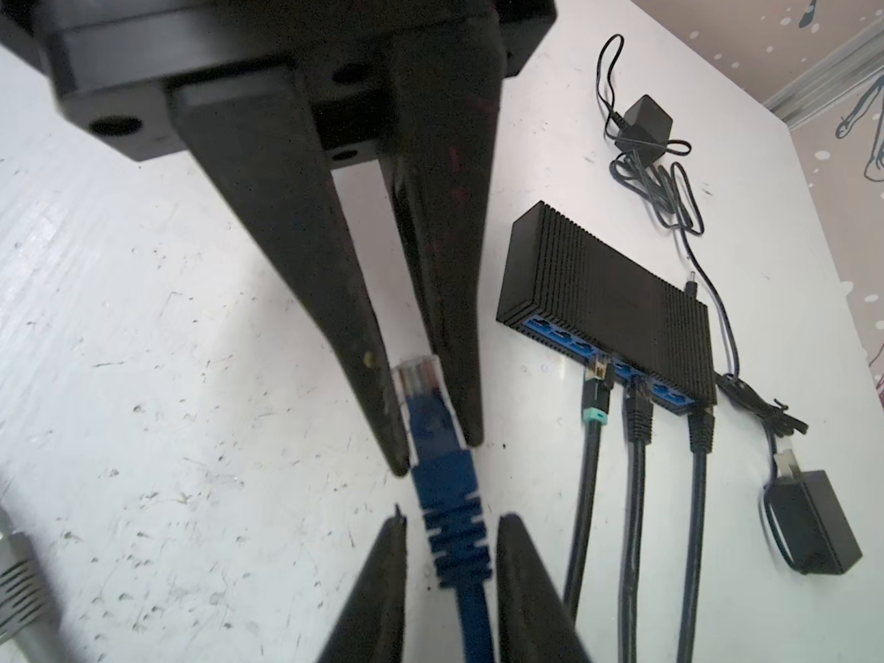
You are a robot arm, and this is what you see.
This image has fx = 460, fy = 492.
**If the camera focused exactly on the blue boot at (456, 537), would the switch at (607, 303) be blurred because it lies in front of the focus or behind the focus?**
behind the focus

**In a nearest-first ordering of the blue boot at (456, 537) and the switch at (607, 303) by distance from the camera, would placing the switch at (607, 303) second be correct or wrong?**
correct

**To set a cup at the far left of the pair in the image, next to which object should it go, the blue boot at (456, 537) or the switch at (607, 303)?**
the blue boot

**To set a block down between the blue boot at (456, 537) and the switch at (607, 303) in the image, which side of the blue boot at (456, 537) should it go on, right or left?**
right

